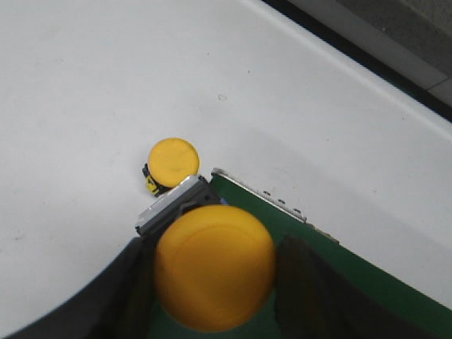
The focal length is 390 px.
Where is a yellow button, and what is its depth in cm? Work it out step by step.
Pixel: (216, 256)
Edge pixels: (215, 205), (215, 331)
Apparent size = 331 − 205 = 126 px
True size ≈ 3.8 cm
Distance = focal length × true size ÷ apparent size = 390 × 3.8 ÷ 126 = 11.8 cm
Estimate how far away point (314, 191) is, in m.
0.386
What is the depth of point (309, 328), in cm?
9.2
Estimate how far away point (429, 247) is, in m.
0.399
